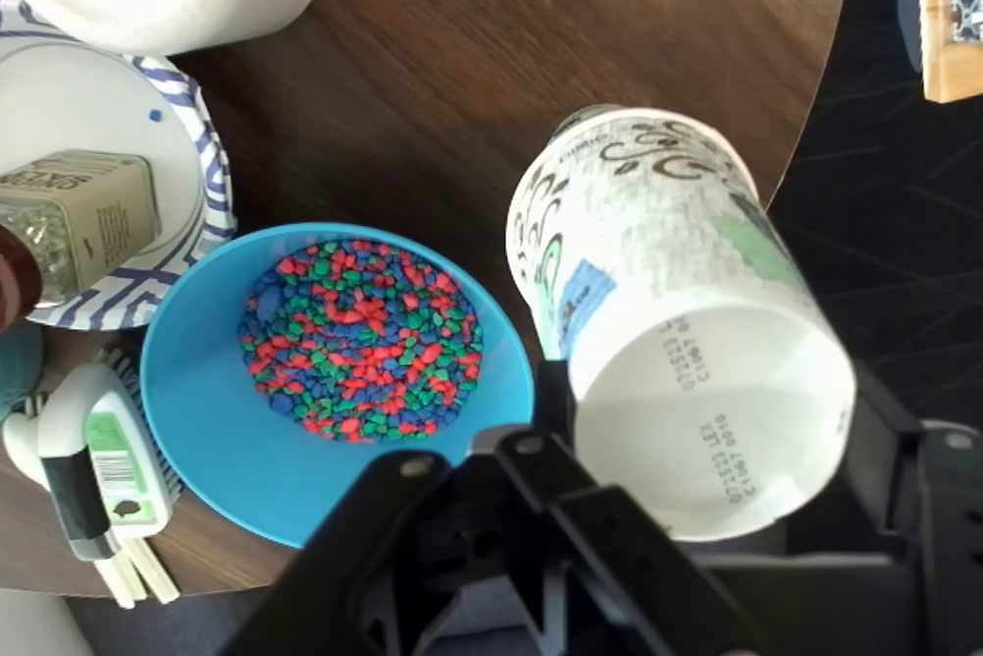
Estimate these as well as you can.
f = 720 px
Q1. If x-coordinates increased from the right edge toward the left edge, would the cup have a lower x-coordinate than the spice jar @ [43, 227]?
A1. yes

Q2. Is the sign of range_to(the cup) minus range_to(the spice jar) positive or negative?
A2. negative

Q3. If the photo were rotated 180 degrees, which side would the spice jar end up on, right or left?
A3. right

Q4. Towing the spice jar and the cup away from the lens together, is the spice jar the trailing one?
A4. no

